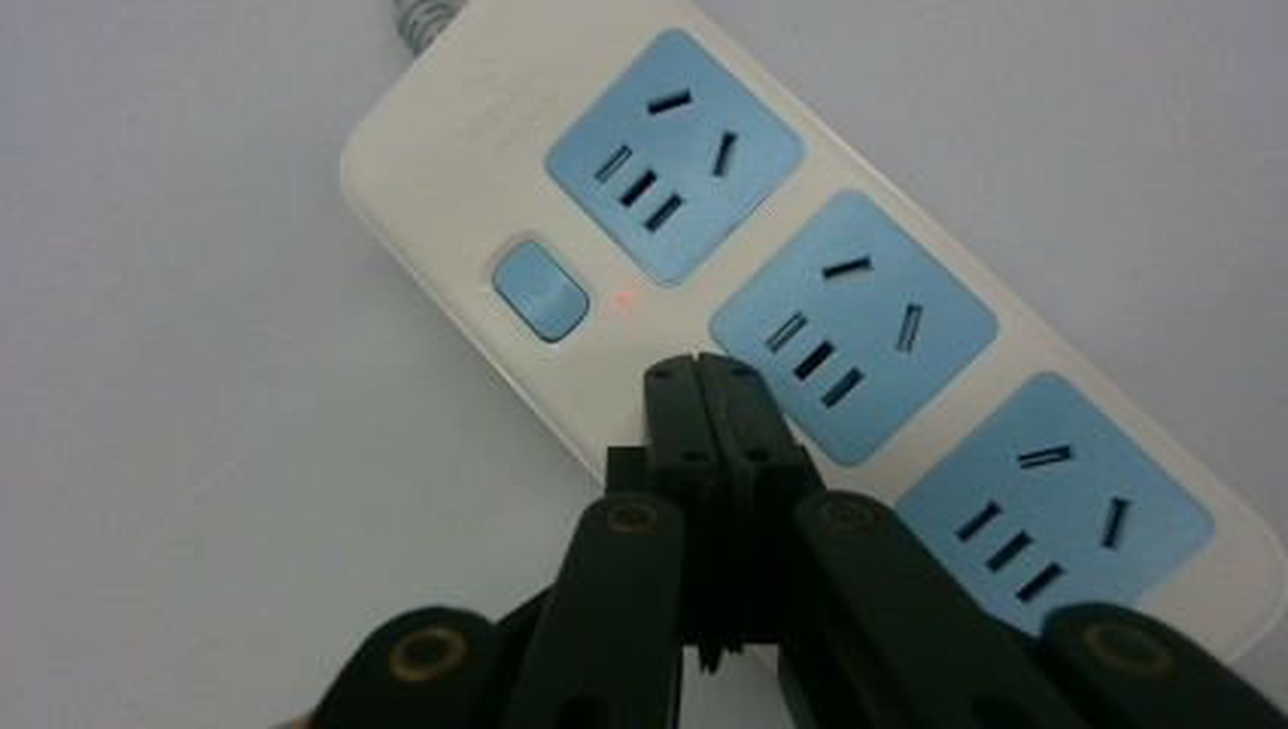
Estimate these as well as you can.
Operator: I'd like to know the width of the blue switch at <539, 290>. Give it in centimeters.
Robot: about 1.1 cm
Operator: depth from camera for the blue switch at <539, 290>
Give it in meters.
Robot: about 0.118 m
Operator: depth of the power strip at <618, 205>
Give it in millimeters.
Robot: about 116 mm
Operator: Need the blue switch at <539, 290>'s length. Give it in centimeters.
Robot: about 1.9 cm
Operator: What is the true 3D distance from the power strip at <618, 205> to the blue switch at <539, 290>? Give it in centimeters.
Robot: about 2.0 cm
